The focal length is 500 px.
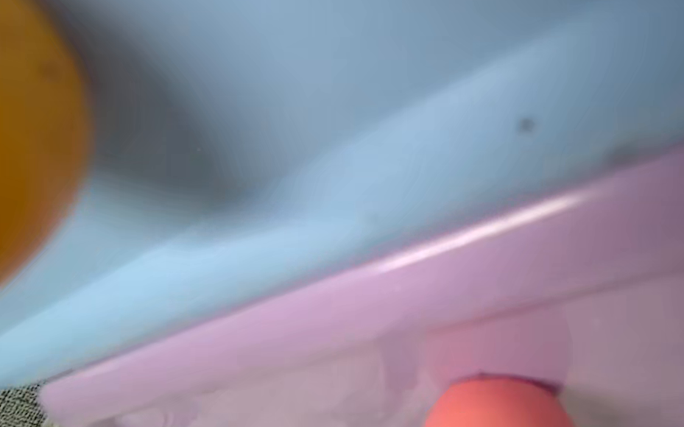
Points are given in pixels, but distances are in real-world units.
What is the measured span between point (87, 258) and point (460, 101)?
45 millimetres

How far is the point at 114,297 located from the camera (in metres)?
0.066

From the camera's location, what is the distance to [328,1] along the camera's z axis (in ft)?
0.125

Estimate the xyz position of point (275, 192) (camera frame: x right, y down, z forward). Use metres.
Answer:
(-0.006, -0.002, 0.049)

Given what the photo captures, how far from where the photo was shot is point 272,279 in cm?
5.6

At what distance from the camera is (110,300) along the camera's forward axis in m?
0.067

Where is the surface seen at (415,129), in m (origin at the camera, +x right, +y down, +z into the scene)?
(0.006, -0.007, 0.041)

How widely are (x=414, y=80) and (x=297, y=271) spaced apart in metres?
0.023

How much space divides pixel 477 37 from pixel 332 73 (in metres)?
0.012

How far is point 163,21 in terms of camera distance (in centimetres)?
4.2

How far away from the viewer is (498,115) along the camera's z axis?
0.038 meters

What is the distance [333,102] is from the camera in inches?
1.68

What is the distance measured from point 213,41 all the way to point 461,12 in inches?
0.77

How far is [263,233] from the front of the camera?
0.171ft

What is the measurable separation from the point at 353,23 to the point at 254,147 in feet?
0.046

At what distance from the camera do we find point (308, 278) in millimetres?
54

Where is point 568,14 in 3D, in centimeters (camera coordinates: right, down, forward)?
(1.8, -1.5, 3.7)
